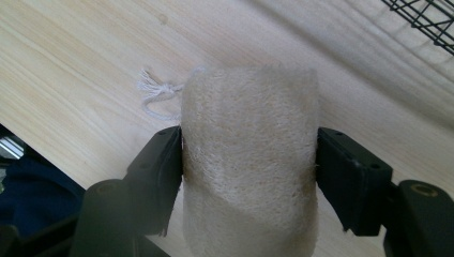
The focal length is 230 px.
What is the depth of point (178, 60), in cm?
14.3
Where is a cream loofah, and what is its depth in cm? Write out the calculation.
Pixel: (248, 161)
Edges: (183, 161), (314, 161)
Size in pixels = 314 - 183 = 131 px
Actual size ≈ 4.8 cm
Distance from the camera = focal length × actual size / size in pixels = 230 × 4.8 / 131 = 8.4 cm
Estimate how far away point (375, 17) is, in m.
0.110
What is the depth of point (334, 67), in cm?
12.0
